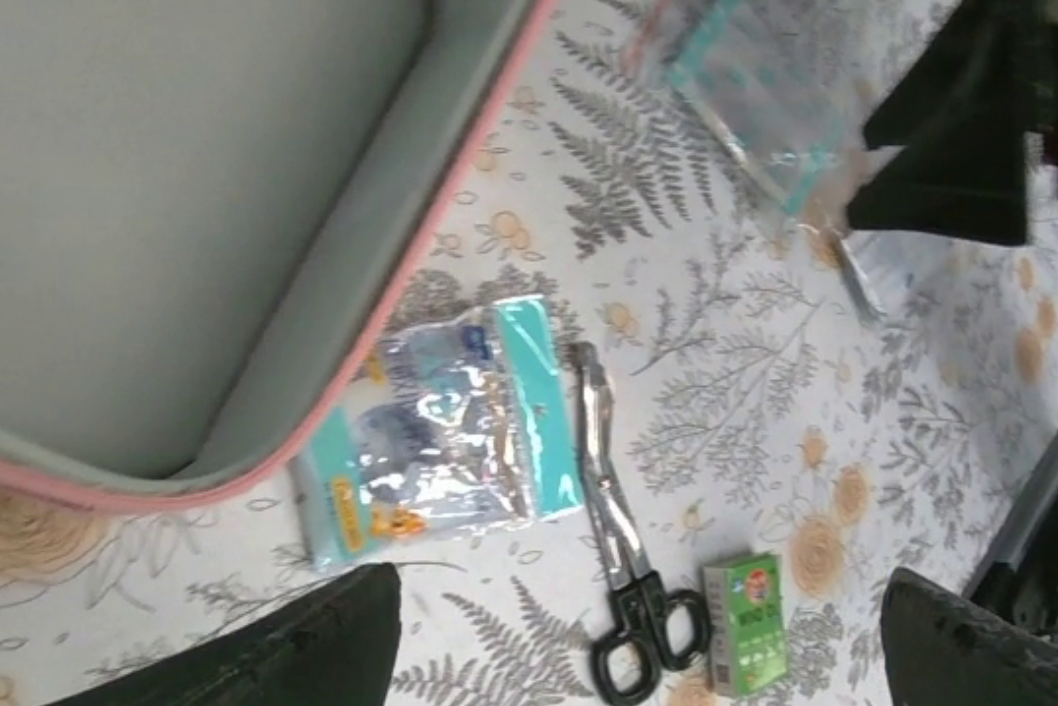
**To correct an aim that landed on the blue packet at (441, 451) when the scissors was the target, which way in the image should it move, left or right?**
right

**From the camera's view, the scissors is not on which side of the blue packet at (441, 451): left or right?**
left

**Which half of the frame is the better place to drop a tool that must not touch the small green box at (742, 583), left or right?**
left

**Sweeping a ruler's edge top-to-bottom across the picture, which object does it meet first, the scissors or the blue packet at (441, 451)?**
the blue packet

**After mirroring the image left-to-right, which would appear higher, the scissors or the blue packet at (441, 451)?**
the blue packet

